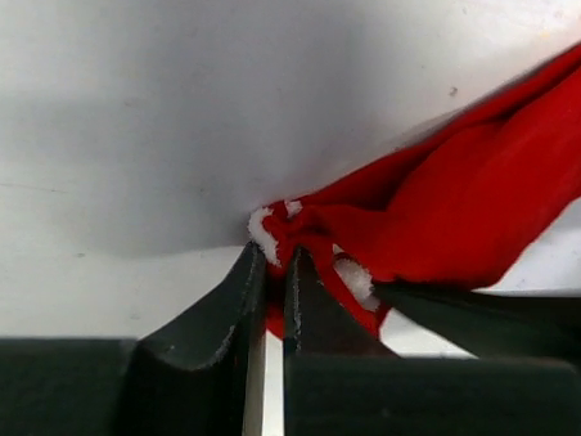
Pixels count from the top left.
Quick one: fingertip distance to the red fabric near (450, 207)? about 5.7 cm
